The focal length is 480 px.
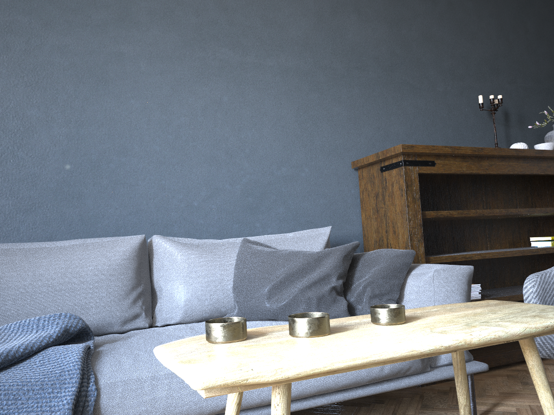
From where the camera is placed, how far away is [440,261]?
2.45 metres

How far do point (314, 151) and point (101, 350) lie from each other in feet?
5.26

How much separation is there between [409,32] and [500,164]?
1.03 m

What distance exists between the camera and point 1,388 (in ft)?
3.90

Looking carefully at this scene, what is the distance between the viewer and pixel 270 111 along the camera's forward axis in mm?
2581

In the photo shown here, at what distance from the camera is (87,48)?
7.34 ft

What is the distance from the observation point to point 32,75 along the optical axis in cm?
214

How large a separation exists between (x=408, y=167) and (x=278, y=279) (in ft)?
3.21

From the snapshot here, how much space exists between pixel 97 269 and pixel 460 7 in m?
2.85

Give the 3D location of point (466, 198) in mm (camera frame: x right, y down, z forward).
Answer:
(1191, -108, 3013)

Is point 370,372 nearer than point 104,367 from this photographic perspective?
No

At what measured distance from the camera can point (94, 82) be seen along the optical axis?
7.34 feet

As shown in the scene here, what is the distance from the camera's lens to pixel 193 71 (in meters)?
2.43

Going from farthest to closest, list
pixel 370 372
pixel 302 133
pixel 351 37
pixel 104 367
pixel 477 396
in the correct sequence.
pixel 351 37
pixel 302 133
pixel 477 396
pixel 370 372
pixel 104 367

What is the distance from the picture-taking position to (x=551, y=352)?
1304mm

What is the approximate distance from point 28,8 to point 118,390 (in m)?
1.79

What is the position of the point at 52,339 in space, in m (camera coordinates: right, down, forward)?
(-0.66, 0.37, 1.41)

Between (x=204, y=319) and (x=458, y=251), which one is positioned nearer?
(x=204, y=319)

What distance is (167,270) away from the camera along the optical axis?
1976 millimetres

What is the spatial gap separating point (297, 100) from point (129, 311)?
57.4 inches

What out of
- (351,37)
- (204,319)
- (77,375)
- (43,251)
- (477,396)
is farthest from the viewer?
(351,37)

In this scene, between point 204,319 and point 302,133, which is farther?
point 302,133

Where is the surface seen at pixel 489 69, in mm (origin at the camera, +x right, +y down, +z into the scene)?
(1443, -988, 3260)
